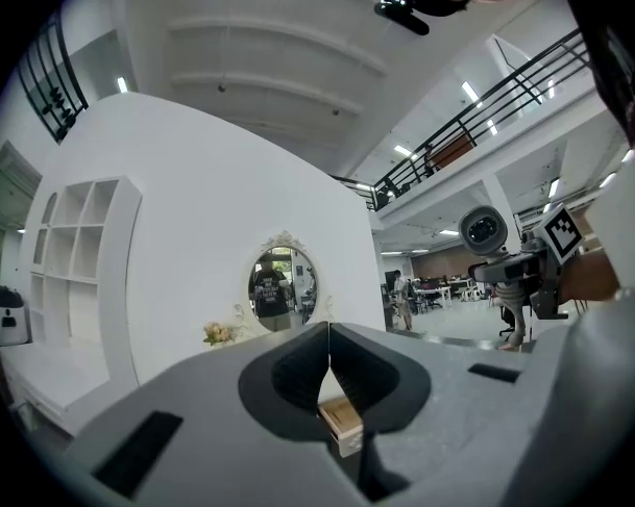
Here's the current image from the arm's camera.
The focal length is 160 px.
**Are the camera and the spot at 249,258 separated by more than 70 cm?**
Yep

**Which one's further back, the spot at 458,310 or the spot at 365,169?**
The farther one is the spot at 365,169.

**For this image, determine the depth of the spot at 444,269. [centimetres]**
That's 534 cm.

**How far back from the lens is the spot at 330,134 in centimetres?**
The depth is 412 cm.

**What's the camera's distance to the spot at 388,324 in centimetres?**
358 cm, roughly.

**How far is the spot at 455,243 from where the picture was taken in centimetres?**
Depth: 497 cm.

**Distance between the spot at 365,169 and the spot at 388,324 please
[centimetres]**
I get 524 cm.

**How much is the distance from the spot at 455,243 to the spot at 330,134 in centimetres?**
613 cm

